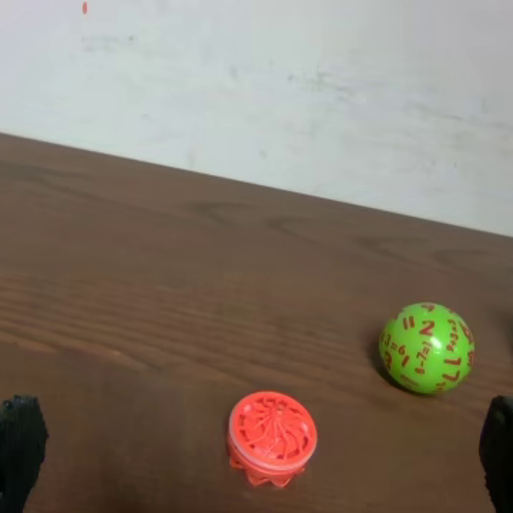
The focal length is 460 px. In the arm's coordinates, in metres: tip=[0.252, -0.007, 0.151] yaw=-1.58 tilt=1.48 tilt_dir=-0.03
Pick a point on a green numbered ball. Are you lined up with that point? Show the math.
Green numbered ball: pixel (428, 339)
Spot straight below the gripper: below the image
Error right in the image: about 0.145 m
Error up in the image: about 0.176 m
Image right, in the arm's axes = (cos(yaw), sin(yaw)) = (cos(-1.58), sin(-1.58)) = (-0.009, -1.000)
Image up, in the arm's axes = (-sin(yaw), cos(yaw)) = (1.000, -0.009)
Move = error right * image right + error up * image up = 0.145 * (-0.009, -1.000) + 0.176 * (1.000, -0.009) = (0.175, -0.147) m
Target = tip + move = (0.252, -0.007) + (0.175, -0.147) = (0.427, -0.154) m
Length of the move = sqrt(0.175^2 + (-0.147)^2) = 0.229 m
Lined up (within 0.02 m)? 0.229 >= 0.02, so no
